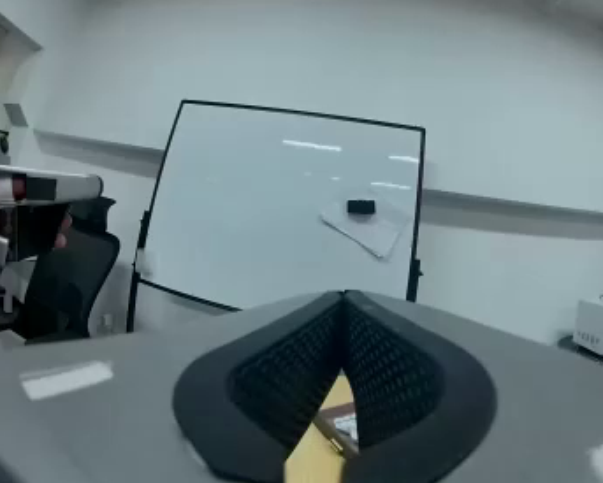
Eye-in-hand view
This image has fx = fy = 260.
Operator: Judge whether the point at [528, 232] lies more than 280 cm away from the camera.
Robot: no
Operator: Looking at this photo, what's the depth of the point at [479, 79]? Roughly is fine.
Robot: approx. 112 cm
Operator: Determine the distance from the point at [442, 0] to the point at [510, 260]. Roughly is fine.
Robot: approx. 179 cm
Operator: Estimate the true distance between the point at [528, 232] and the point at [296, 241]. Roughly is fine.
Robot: approx. 134 cm
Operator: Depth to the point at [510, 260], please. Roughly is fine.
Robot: approx. 126 cm
